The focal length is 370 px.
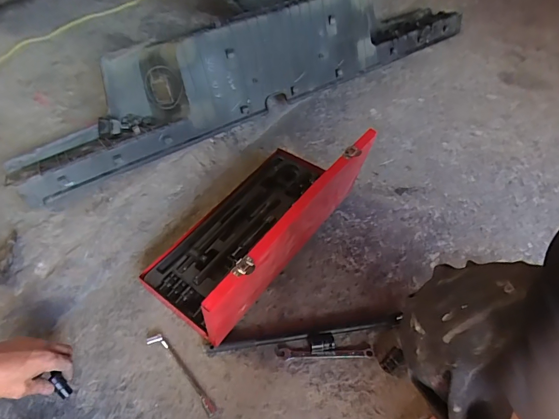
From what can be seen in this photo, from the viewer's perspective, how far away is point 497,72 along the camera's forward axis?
1214 millimetres

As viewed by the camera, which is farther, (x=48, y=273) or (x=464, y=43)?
(x=464, y=43)

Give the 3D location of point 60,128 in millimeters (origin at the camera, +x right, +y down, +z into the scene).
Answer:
(-543, -201, 897)

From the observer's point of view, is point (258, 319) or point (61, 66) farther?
point (61, 66)

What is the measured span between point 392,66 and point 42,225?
1.076 meters

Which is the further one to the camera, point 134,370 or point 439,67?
point 439,67

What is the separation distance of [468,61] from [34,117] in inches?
50.95

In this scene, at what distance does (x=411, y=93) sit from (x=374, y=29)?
1.173 ft

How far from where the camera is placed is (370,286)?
70.0cm

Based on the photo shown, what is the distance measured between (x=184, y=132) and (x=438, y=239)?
0.607m

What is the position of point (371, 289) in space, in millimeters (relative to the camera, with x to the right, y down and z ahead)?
(173, 152, 693)

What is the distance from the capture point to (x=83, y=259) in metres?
0.692

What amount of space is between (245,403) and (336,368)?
0.159 meters

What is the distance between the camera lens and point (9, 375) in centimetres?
45.9

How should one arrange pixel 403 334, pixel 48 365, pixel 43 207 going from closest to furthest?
pixel 403 334 < pixel 48 365 < pixel 43 207

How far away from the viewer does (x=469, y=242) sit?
76.1 cm

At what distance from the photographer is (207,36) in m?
0.800

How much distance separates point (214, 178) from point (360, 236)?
0.350 meters

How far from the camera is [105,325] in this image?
0.638m

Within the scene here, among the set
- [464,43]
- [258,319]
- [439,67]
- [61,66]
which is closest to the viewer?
[258,319]

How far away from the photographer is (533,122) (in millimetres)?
988

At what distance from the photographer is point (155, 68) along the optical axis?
0.819 meters

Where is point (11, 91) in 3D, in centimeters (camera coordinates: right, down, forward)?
(-72.1, -31.6, 97.1)
